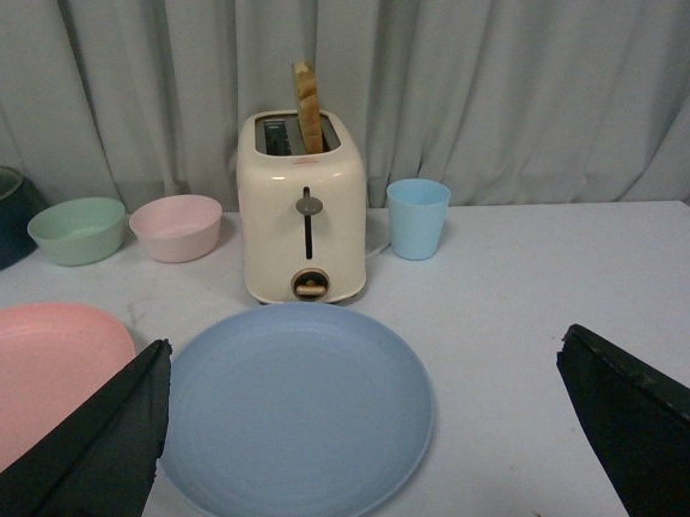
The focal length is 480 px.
<question>Is the light blue plate @ (303, 406) located on the left relative to the gripper in this image?</question>
<answer>Yes.</answer>
<question>Approach-axis distance from fingertips to the light blue plate @ (303, 406), please. Report lengths in millimetres.</question>
<answer>206</answer>
